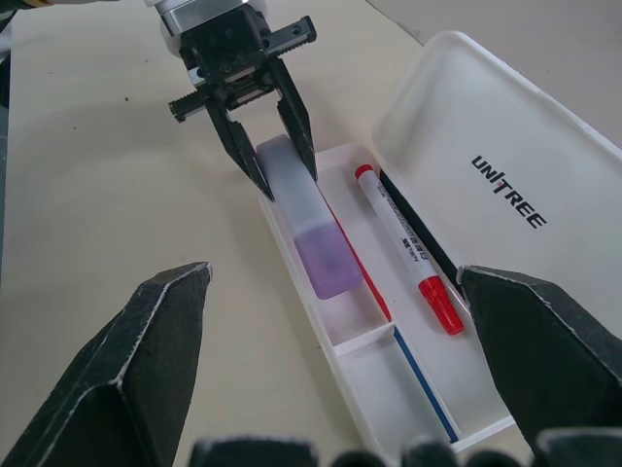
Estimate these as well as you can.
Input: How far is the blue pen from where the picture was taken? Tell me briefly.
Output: I'd estimate 18.8 centimeters.
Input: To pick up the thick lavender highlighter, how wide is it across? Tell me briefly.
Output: About 2.6 centimeters.
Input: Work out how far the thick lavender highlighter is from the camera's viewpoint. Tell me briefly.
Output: The thick lavender highlighter sits about 21.0 centimeters away.
